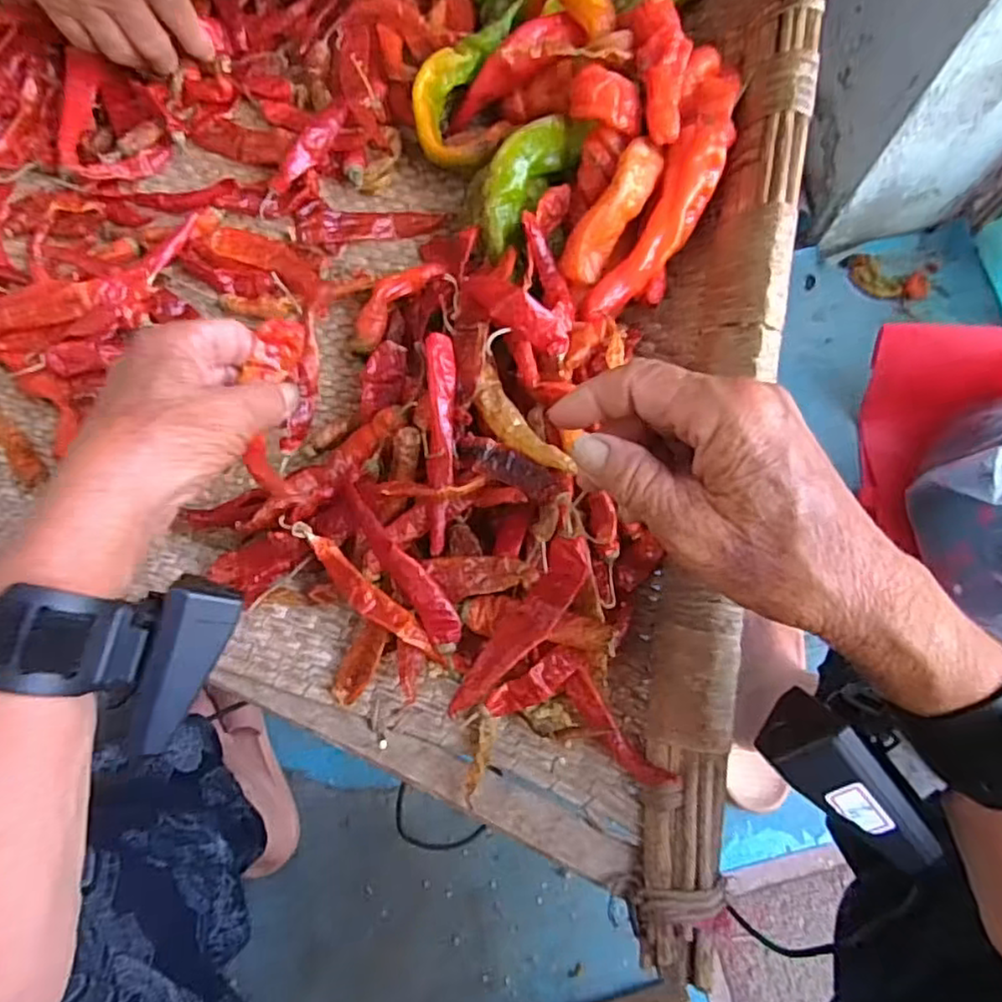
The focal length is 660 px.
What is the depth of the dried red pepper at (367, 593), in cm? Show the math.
Endpoints: (290, 527), (441, 663)
True size ~ 10.0 cm
Size in pixels = sqrt((441 - 290)**2 + (663 - 527)**2) = 203 px
Distance from the camera = focal length * true size / size in pixels = 660 * 10.0 / 203 = 32.5 cm
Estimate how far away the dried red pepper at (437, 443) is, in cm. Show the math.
Endpoints: (437, 332), (443, 551)
True size ~ 10.9 cm
Size in pixels = sqrt((443 - 437)**2 + (551 - 332)**2) = 219 px
Distance from the camera = focal length * true size / size in pixels = 660 * 10.9 / 219 = 32.8 cm
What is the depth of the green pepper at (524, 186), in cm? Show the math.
Endpoints: (586, 125), (484, 245)
True size ~ 9.1 cm
Size in pixels = sqrt((586 - 484)**2 + (245 - 125)**2) = 157 px
Distance from the camera = focal length * true size / size in pixels = 660 * 9.1 / 157 = 38.3 cm
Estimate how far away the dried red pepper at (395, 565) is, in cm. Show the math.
Endpoints: (348, 483), (455, 644)
True size ~ 9.5 cm
Size in pixels = sqrt((455 - 348)**2 + (644 - 483)**2) = 193 px
Distance from the camera = focal length * true size / size in pixels = 660 * 9.5 / 193 = 32.5 cm
